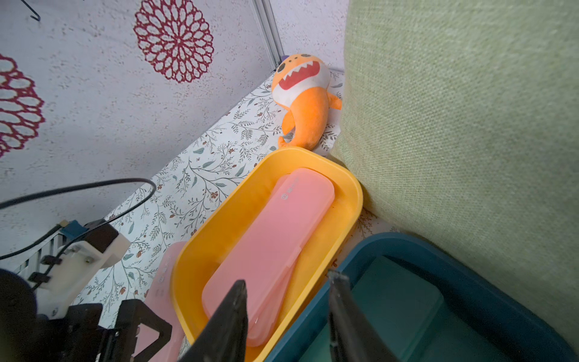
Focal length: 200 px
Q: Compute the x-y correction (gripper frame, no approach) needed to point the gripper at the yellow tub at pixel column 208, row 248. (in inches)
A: 4.5 left, then 5.0 down
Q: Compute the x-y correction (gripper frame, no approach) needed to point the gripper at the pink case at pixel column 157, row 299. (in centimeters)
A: 19.4 left, then 19.8 down
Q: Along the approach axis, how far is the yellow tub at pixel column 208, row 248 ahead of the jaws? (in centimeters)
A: 15.5
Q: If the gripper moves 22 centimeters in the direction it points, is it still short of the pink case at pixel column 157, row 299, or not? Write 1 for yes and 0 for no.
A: 0
